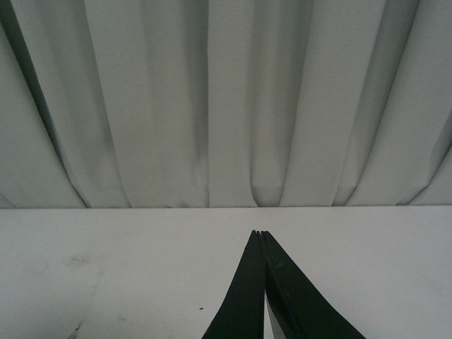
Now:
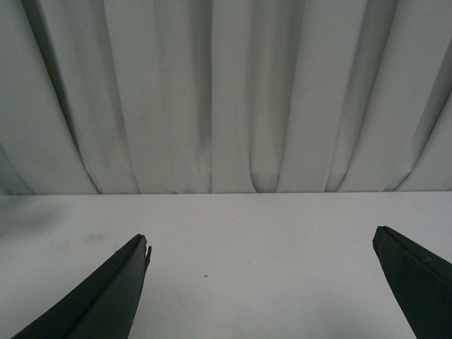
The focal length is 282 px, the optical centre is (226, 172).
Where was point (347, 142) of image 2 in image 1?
[359, 153]
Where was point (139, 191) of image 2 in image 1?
[130, 205]
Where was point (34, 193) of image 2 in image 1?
[15, 206]
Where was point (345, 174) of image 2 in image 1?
[355, 187]
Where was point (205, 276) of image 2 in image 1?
[201, 309]
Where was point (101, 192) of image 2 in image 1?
[88, 206]
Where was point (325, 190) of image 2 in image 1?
[332, 204]
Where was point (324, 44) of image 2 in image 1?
[337, 45]
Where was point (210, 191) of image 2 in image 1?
[208, 205]
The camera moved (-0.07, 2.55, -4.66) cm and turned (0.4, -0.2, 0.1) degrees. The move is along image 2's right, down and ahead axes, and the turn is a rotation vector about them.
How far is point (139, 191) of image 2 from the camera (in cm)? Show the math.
Match in image 1: (130, 205)
Lens distortion: small
Corrected for the turn = (130, 205) rotated by (-0.4, 0.2, -0.1) degrees = (131, 207)
Shift in y = 207 − 191 = 16 px
Pixels from centre = 207 − 172 = 35 px
Depth = (focal length × move down − pixels from centre × move ahead) ÷ shift = (282 × 2.55 − 35 × (-4.66)) ÷ 16 = (719.1 − (-163.1)) ÷ 16 = 882.2 ÷ 16 = 55.1 cm
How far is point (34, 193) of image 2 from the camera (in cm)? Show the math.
Match in image 1: (15, 206)
Lens distortion: small
Corrected for the turn = (15, 206) rotated by (-0.4, 0.2, -0.1) degrees = (16, 208)
Shift in x = 16 − 34 = -18 px
Pixels from centre = 16 − 226 = -210 px
Depth = (focal length × move right − pixels from centre × move ahead) ÷ shift = (282 × (-0.07) − (-210) × (-4.66)) ÷ (-18) = (-19.74 − 978.6) ÷ (-18) = -998.34 ÷ (-18) = 55.5 cm
